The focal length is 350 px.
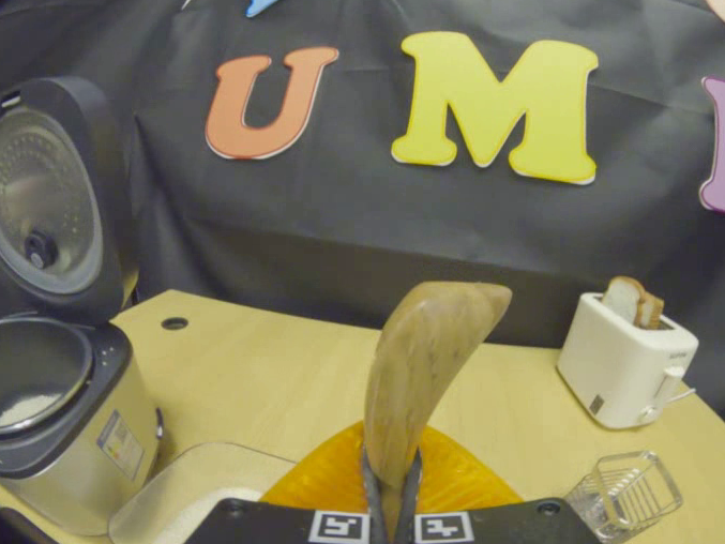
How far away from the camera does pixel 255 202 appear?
2.401ft

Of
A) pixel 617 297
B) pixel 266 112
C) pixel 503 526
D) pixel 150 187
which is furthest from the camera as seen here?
pixel 150 187

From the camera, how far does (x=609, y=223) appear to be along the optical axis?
0.48 meters

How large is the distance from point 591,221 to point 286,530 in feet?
2.02

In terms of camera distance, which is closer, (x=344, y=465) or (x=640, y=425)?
(x=344, y=465)

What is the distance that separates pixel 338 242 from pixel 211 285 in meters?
0.40

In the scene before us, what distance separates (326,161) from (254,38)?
480 mm

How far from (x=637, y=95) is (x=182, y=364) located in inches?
36.68

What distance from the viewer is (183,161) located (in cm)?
77.4

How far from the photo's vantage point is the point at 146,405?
0.28 m

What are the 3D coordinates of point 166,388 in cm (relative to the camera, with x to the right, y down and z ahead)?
(-28.6, 18.3, 42.6)

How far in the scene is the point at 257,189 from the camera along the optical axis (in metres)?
0.73

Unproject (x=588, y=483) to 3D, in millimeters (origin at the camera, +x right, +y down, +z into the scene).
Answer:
(183, 193, 192)

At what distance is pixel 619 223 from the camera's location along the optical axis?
475mm

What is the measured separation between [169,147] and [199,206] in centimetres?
21.9

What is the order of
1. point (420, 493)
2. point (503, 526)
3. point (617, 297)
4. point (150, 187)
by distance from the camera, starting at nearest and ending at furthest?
point (503, 526) < point (420, 493) < point (617, 297) < point (150, 187)

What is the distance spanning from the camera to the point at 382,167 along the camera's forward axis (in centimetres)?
62.3

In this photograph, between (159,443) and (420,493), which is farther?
(159,443)

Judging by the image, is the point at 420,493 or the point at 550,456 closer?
the point at 420,493

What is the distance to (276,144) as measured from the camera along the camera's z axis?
2.274 feet

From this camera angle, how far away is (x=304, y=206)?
692 mm

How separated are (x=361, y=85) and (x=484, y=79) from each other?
23.8cm

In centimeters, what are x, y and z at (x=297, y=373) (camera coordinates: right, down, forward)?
(-10.0, 17.1, 50.9)
